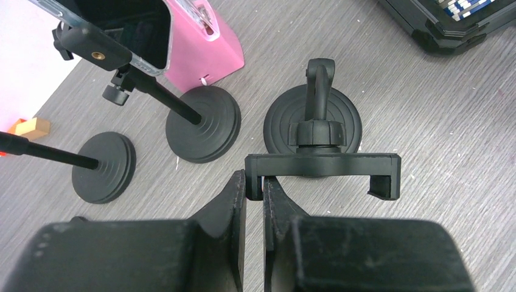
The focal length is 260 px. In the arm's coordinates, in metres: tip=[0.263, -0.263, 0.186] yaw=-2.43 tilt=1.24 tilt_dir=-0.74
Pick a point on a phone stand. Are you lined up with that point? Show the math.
Phone stand: pixel (205, 117)
Going straight down, the gripper lands at: (302, 210)
Offset right in the image ≈ -0.119 m
Offset up in the image ≈ 0.124 m
Image right, in the arm's axes = (cos(yaw), sin(yaw)) = (cos(-2.43), sin(-2.43)) = (-0.757, -0.653)
Image up, in the arm's axes = (-sin(yaw), cos(yaw)) = (0.653, -0.757)
Move = offset right × image right + offset up × image up = -0.119 × (-0.757, -0.653) + 0.124 × (0.653, -0.757) = (0.171, -0.016) m
Target = tip + move = (0.263, -0.263) + (0.171, -0.016) = (0.434, -0.279) m
Distance to move = √(0.171² + (-0.016)²) = 0.172 m
Lined up (within 0.02 m)? 0.172 ≥ 0.02, so no
